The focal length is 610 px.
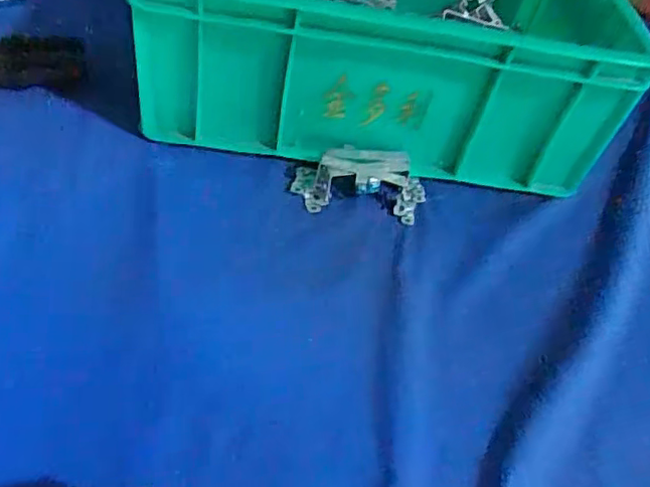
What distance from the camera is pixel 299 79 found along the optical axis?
0.481 m

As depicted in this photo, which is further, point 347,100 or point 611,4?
point 611,4

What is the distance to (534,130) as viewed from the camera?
51.7 centimetres

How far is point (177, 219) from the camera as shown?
0.569 m

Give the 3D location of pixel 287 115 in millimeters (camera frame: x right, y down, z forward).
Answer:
(-31, -106, 508)

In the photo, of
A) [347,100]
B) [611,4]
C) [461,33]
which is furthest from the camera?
[611,4]

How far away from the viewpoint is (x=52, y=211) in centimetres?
63.2

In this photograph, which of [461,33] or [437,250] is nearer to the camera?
[461,33]

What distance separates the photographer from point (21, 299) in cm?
66.9

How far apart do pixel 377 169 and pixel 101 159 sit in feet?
0.842

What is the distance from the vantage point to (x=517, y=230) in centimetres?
52.1

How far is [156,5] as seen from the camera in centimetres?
42.0

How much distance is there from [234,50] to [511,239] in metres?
0.269

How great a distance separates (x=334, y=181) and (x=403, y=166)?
2.35 inches

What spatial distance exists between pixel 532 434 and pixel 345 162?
24.5 centimetres

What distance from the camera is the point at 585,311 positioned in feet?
1.478

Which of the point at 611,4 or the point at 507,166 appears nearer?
the point at 507,166

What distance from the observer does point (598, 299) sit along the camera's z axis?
45.9 centimetres

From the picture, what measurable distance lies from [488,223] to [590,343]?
13.5 centimetres

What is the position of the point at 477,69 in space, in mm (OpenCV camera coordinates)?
(119, -135, 478)

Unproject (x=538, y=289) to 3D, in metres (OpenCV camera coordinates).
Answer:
(0.164, 0.035, 0.471)

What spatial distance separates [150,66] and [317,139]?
145 millimetres

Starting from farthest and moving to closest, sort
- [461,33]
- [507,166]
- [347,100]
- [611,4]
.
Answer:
1. [611,4]
2. [507,166]
3. [347,100]
4. [461,33]
